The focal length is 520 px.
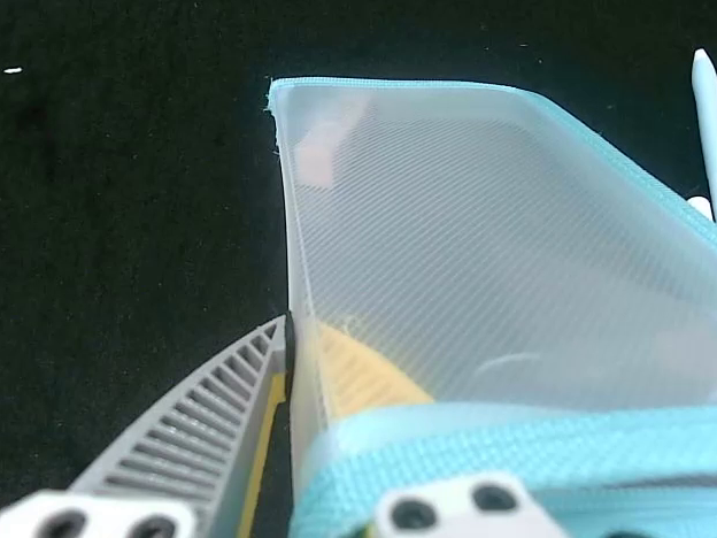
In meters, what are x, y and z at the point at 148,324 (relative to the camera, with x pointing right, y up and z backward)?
(-0.096, -0.026, -0.239)

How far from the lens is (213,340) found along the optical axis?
240 mm

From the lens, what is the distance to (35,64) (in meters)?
0.244

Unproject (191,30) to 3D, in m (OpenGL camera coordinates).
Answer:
(-0.080, 0.114, -0.247)

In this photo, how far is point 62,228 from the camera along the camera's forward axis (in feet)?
0.784

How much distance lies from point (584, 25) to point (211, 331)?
23.8cm

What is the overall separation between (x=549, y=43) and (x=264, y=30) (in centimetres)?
14.4

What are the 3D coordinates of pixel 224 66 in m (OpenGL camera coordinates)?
(-0.064, 0.098, -0.249)

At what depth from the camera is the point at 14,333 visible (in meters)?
0.234

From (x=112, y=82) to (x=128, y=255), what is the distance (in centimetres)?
8.3

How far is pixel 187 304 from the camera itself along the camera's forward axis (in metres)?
0.239

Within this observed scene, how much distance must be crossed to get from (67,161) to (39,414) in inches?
4.54

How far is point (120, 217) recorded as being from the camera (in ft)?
0.791

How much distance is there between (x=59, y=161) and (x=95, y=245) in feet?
0.142

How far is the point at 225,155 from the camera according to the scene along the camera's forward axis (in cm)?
24.6

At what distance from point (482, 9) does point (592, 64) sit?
0.203 ft

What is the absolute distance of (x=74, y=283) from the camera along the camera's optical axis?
238mm

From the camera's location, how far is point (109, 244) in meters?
0.240
